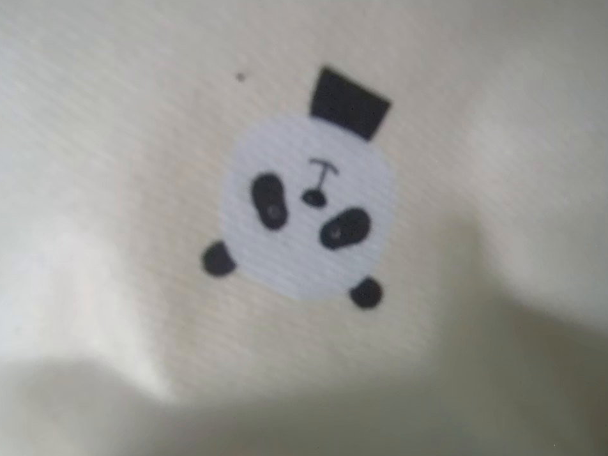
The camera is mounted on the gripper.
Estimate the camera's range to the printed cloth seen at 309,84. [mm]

Around 64 mm.

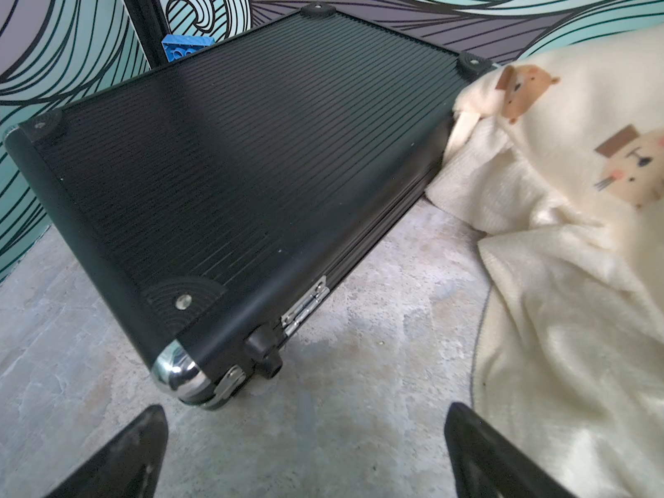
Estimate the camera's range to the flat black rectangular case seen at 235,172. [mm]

Around 149 mm.

